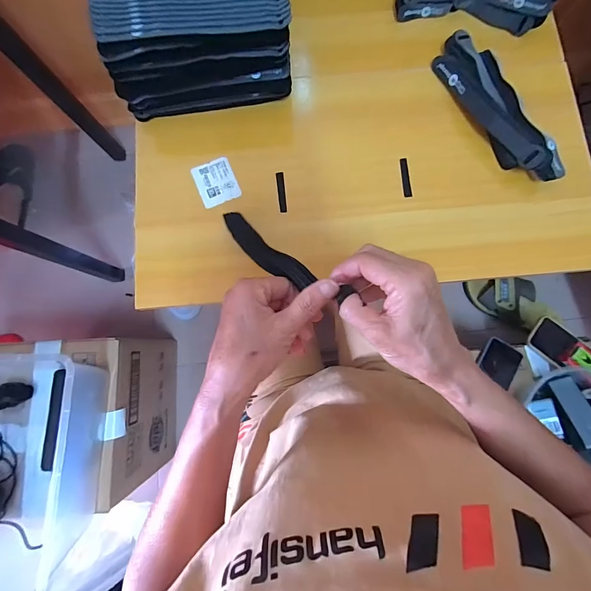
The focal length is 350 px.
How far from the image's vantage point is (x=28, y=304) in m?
0.931

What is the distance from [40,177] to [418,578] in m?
1.243

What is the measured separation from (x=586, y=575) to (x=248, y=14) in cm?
51.2

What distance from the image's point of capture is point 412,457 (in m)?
0.256

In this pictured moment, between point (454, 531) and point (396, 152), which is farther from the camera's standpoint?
point (396, 152)

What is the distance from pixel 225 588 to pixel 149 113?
48.7 cm

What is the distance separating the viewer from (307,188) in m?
0.449

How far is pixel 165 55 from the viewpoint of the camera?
1.245ft

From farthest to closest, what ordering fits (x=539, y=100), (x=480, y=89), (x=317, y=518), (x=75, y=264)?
1. (x=75, y=264)
2. (x=539, y=100)
3. (x=480, y=89)
4. (x=317, y=518)

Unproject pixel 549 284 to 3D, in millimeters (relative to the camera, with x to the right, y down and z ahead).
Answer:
(687, -32, 906)

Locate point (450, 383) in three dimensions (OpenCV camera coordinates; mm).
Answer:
(111, 61, 247)

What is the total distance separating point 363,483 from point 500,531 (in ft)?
0.266

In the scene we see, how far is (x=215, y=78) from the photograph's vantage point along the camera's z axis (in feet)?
1.363

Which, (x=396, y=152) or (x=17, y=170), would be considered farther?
(x=17, y=170)

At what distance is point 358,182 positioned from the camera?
456 millimetres

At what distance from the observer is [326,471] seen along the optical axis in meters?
0.257

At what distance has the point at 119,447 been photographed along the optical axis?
0.628 meters

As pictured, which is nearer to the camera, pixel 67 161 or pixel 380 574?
pixel 380 574

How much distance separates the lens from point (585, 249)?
1.403 ft

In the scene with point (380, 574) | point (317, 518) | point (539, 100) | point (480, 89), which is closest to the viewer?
point (380, 574)

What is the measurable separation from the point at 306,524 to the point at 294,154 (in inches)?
16.03

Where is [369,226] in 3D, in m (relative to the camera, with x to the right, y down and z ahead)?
(0.098, -0.091, 0.445)

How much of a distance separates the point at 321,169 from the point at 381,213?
0.328 ft
